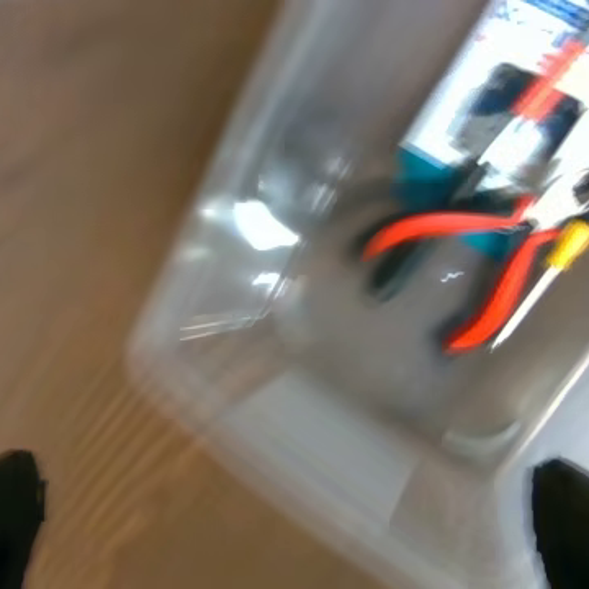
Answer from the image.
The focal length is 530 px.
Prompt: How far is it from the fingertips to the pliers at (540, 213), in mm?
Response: 212 millimeters

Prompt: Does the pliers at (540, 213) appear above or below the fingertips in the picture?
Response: above

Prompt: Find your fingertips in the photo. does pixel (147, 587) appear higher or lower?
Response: lower

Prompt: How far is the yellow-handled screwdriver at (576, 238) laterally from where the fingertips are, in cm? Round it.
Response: right: 14 centimeters

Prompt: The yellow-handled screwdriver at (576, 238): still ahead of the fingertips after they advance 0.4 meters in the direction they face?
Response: no

